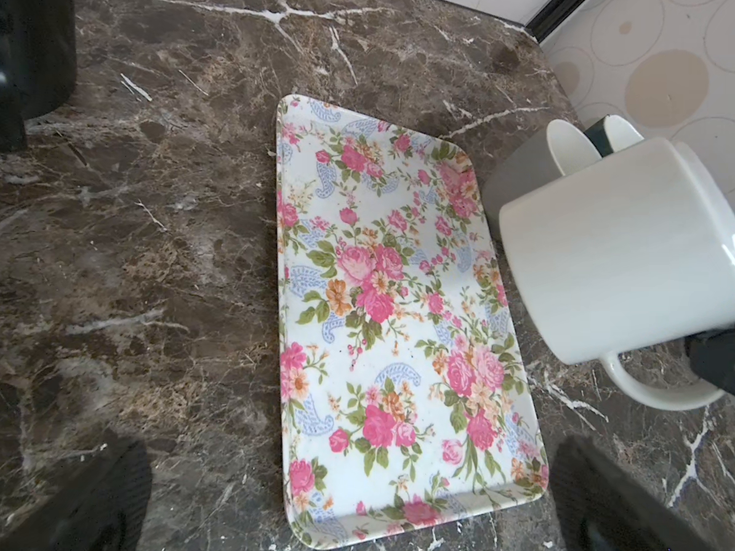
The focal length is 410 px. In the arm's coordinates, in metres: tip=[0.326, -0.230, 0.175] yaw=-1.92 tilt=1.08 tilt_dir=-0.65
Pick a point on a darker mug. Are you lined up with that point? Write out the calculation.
Darker mug: at (605, 133)
Going straight down, the gripper lands at: (194, 483)
Offset right in the picture ≈ 0.301 m
Offset up in the picture ≈ 0.262 m
Picture right, in the arm's axes = (cos(yaw), sin(yaw)) = (cos(-1.92), sin(-1.92)) = (-0.342, -0.940)
Picture up, in the arm's axes = (-sin(yaw), cos(yaw)) = (0.940, -0.342)
Move = offset right × picture right + offset up × picture up = 0.301 × (-0.342, -0.940) + 0.262 × (0.940, -0.342) = (0.143, -0.373) m
Goal = tip + move = (0.326, -0.230) + (0.143, -0.373) = (0.469, -0.603) m
Length of the move = √(0.143² + (-0.373)²) = 0.399 m
Lined up (within 0.02 m)? 0.399 ≥ 0.02, so no
